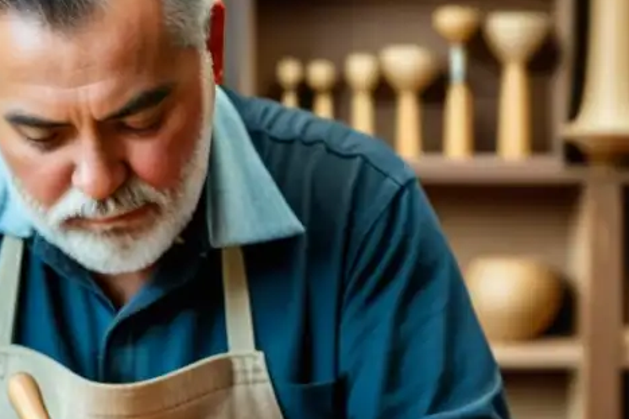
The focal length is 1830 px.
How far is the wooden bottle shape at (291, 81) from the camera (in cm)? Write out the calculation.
Edges: (289, 56), (289, 107)
True size ≈ 12.1 cm
Size in pixels = 107 - 56 = 51 px
Depth = focal length × true size / size in pixels = 1830 × 12.1 / 51 = 434.2 cm
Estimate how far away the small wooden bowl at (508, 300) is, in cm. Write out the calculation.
Edges: (466, 288), (564, 288)
True size ≈ 22.9 cm
Size in pixels = 564 - 466 = 98 px
Depth = focal length × true size / size in pixels = 1830 × 22.9 / 98 = 427.6 cm
